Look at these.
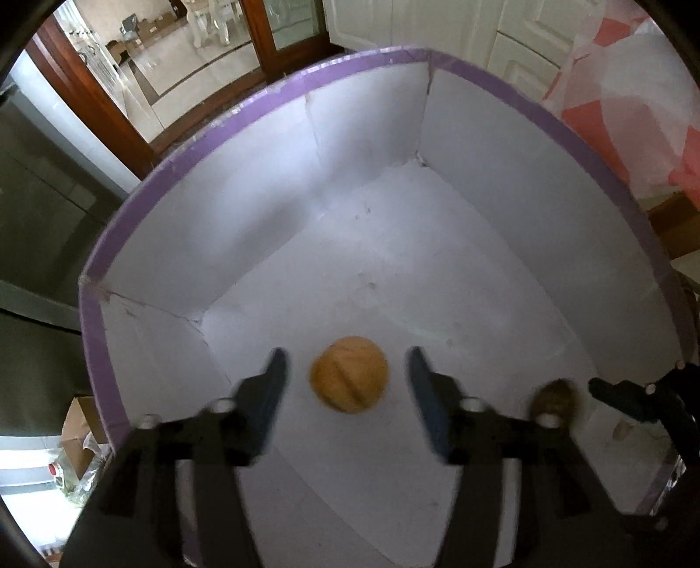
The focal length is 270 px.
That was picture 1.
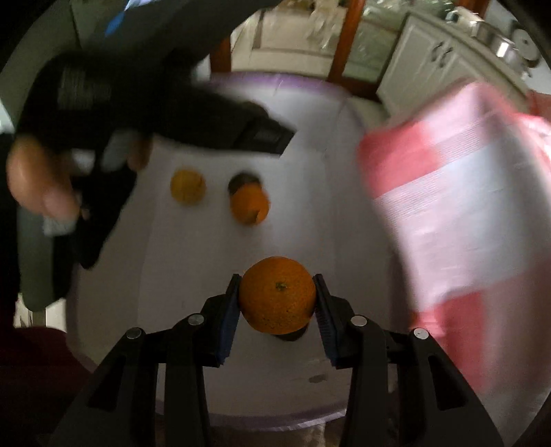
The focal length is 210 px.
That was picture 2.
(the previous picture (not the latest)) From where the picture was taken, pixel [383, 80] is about 126 millimeters away.
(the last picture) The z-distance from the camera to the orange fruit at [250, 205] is 229 millimeters.
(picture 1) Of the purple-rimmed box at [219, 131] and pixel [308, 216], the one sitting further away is pixel [308, 216].
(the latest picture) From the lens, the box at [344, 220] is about 233 millimeters away.
